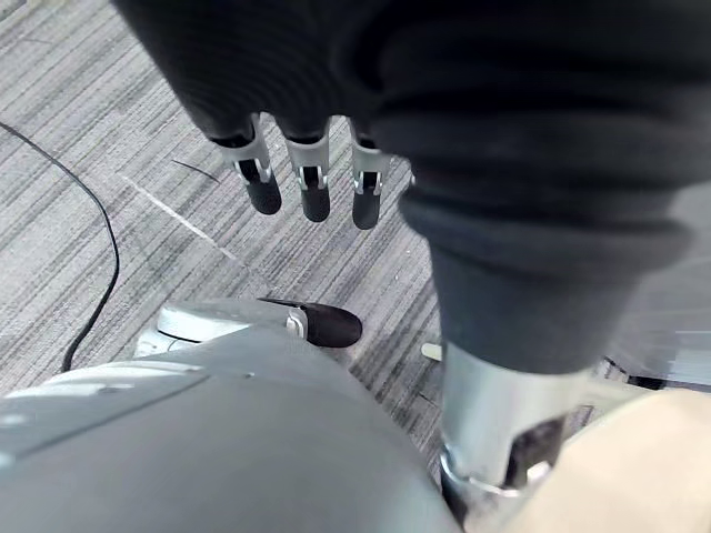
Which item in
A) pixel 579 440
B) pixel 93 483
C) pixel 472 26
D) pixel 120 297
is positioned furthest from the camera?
pixel 120 297

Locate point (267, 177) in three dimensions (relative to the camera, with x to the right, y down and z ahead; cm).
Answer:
(-4.7, -4.8, 16.4)

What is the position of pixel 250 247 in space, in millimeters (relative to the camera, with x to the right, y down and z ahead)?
(-201, -52, 597)

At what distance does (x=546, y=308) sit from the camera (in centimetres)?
5.2

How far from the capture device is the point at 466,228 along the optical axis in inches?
2.03

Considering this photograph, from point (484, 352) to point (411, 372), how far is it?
22.47 inches

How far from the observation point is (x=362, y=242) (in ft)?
2.05

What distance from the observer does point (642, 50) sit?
3.7 centimetres

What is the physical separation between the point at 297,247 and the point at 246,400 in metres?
0.51

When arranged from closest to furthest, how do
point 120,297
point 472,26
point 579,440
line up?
point 472,26 → point 579,440 → point 120,297

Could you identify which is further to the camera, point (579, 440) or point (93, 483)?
point (579, 440)

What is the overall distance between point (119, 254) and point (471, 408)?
0.66 m

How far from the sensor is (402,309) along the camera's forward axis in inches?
24.35

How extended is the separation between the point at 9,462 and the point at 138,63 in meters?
0.77

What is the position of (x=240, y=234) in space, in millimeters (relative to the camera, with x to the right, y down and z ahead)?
(-219, -74, 598)

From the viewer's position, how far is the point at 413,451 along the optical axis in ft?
0.40

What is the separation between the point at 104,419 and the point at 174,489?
0.115ft

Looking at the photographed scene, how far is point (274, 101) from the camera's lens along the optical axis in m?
0.07

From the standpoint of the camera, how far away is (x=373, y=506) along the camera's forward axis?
0.08m

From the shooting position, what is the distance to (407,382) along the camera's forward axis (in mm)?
601

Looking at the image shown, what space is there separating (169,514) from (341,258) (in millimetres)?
554

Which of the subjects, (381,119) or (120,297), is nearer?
(381,119)

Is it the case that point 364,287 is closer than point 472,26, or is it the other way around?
point 472,26
